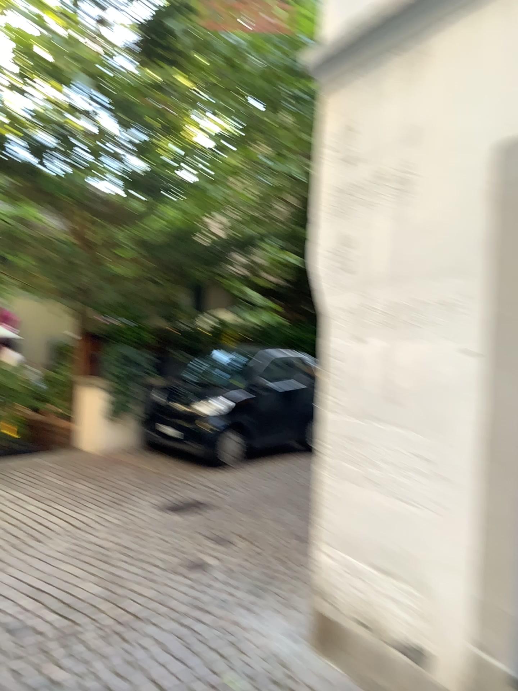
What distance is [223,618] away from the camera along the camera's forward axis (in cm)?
301

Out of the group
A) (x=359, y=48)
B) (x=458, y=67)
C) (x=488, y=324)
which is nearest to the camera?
(x=488, y=324)

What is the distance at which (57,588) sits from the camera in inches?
132

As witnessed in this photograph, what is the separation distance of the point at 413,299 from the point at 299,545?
8.64ft

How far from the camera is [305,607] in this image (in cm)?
310

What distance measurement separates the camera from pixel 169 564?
12.4 ft

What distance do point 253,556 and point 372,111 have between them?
2.95 meters

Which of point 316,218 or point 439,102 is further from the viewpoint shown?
point 316,218

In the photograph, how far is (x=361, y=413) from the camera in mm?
2508

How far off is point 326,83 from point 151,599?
9.49 feet

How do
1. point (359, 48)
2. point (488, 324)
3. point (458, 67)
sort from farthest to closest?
1. point (359, 48)
2. point (458, 67)
3. point (488, 324)

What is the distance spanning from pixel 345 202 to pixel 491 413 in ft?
3.97

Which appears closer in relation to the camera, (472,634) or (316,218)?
(472,634)

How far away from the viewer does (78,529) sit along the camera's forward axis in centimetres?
445

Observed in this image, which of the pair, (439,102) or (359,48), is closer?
(439,102)

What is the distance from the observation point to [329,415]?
2.68 metres

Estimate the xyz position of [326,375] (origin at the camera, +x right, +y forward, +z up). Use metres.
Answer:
(0.32, 2.70, -0.17)

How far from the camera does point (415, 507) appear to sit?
87.7 inches

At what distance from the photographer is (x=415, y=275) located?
7.52ft

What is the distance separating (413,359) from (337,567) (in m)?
1.04

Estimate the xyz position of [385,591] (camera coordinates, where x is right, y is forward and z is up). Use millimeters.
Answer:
(521, 2348, -1030)

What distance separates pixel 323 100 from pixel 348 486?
6.08ft

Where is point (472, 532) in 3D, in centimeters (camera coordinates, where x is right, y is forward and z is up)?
(74, 200, -67)
